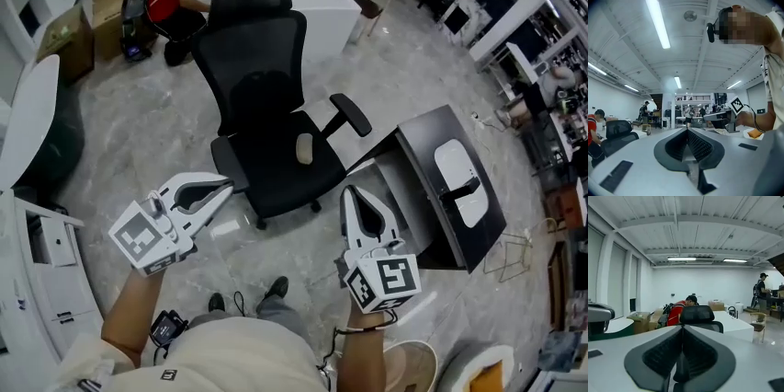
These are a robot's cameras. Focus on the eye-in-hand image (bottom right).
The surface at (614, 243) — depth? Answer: 2.03 m
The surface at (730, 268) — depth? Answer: 4.86 m
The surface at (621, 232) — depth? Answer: 1.79 m
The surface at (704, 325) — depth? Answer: 0.96 m
